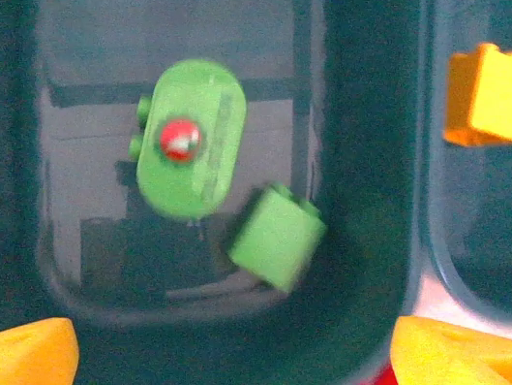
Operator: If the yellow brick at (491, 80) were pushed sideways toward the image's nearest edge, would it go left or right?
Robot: right
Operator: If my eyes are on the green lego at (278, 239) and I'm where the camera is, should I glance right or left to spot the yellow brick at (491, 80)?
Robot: right
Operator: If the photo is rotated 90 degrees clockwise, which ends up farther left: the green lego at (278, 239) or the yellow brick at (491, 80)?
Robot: the green lego
